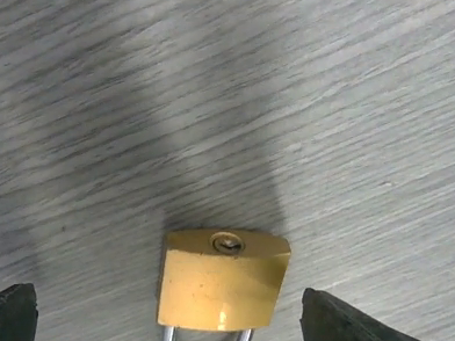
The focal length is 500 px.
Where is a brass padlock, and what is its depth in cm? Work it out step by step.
Position in the image: (225, 265)
Edges: (159, 293), (274, 306)
Size in pixels = √((274 - 159)² + (306 - 293)²) = 116 px
Physical size ≈ 3.5 cm
Distance = focal length × physical size / size in pixels = 500 × 3.5 / 116 = 15.1 cm
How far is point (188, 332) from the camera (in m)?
0.174
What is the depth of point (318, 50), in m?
0.124
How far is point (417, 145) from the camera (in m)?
0.142
